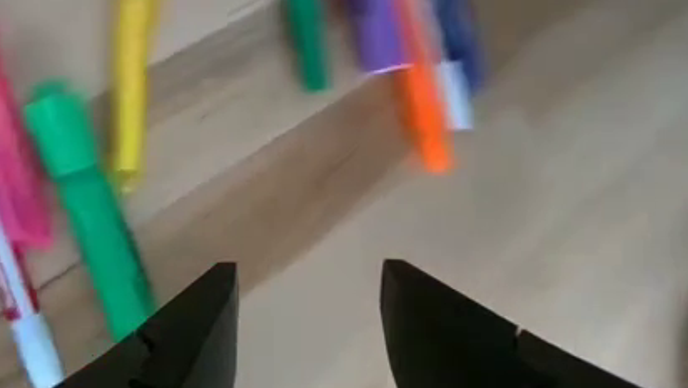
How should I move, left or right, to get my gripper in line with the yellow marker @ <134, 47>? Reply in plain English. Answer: Hmm, left.
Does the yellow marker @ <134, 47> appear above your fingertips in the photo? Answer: Yes.
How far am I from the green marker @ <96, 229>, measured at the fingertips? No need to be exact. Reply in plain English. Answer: Around 3 inches to the green marker @ <96, 229>.
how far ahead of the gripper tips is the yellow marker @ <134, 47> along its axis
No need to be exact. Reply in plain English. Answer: 3 inches.
